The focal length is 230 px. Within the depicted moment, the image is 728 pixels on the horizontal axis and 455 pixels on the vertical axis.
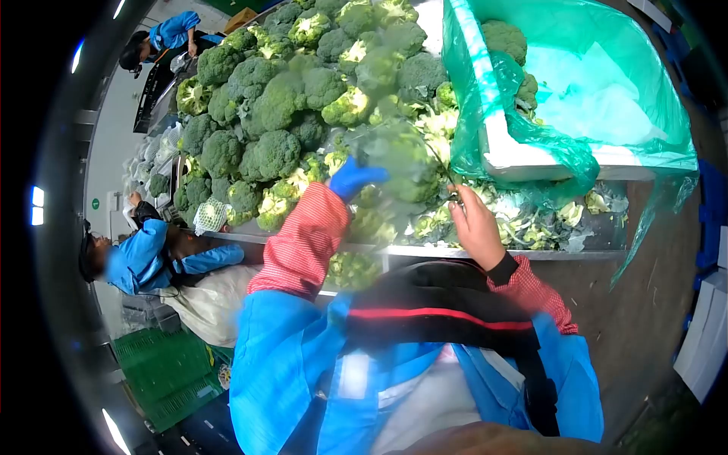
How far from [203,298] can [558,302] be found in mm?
1383

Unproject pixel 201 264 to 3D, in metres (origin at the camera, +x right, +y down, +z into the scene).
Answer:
(-0.934, 0.192, 0.864)

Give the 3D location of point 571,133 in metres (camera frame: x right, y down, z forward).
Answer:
(0.414, -0.210, 0.378)

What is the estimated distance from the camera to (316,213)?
1.210 feet

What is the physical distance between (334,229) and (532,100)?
0.462 m

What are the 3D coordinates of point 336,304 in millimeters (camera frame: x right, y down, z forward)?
(-68, 99, 278)

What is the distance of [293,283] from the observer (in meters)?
0.335

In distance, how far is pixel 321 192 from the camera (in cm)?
37.1

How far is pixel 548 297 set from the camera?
0.287 metres

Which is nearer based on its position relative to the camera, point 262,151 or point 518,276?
point 518,276

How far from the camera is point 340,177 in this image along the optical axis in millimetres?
379

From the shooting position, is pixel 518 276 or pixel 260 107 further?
pixel 260 107

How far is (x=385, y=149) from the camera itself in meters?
0.354

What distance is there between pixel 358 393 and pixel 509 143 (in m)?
0.327

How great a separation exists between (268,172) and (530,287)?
1.846ft

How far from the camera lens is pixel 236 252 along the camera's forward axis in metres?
1.059

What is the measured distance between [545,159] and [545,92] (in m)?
0.297

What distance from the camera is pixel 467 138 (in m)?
0.334

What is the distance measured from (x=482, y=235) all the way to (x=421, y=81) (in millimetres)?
396

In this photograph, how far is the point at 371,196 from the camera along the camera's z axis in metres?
0.545
